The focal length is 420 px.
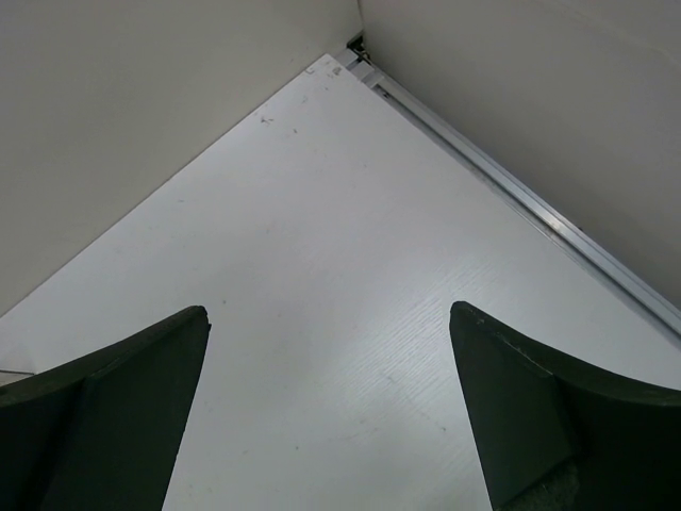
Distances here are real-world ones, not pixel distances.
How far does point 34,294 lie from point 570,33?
0.570 m

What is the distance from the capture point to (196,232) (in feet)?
1.492

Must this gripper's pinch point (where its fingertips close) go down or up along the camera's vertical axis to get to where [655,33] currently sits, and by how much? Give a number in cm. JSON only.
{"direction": "up", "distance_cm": 14.0}

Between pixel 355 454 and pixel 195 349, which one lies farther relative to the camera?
pixel 355 454

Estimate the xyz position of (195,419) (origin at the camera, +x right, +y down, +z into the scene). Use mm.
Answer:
(-136, 149, 385)

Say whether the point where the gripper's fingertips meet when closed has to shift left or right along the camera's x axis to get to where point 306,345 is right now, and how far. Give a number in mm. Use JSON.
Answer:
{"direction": "left", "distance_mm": 27}

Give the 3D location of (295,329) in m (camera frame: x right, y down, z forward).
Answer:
(-0.044, 0.066, 0.394)

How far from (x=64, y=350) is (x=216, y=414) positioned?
0.194 meters

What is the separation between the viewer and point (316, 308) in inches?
15.60

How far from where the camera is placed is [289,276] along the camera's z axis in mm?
414

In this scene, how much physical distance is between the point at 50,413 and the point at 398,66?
48.6 centimetres

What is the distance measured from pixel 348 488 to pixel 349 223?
236 millimetres

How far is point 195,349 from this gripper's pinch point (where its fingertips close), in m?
0.046

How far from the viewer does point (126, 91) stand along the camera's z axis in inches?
14.65

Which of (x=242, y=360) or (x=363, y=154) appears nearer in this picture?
(x=242, y=360)

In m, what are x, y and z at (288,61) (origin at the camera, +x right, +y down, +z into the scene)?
(-0.060, -0.219, 0.464)

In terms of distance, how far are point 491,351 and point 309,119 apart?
41.5 cm

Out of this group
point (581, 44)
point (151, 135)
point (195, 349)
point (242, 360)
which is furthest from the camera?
point (151, 135)

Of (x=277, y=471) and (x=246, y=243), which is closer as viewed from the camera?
(x=277, y=471)

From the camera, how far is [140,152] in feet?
1.406

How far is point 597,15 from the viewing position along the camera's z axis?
243mm

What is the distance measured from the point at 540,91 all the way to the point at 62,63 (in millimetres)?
371

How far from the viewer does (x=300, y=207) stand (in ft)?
1.436

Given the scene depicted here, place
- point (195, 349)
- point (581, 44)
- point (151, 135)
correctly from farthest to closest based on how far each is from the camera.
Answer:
1. point (151, 135)
2. point (581, 44)
3. point (195, 349)

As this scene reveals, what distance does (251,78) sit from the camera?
449 mm

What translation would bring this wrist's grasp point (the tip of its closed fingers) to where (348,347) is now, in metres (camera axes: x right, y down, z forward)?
(0.010, 0.061, 0.228)

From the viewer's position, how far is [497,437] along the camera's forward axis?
0.104 m
